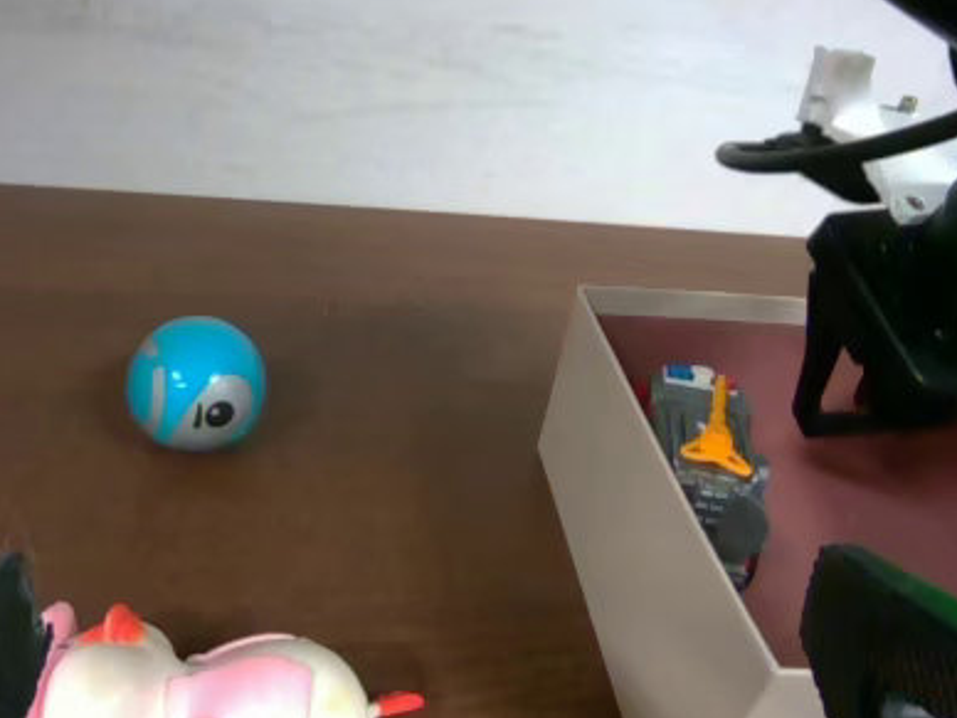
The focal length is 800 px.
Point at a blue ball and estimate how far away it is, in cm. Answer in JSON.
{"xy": [196, 386], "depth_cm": 33.0}
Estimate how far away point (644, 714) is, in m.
0.26
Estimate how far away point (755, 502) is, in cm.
30.5
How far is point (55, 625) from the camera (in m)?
0.23
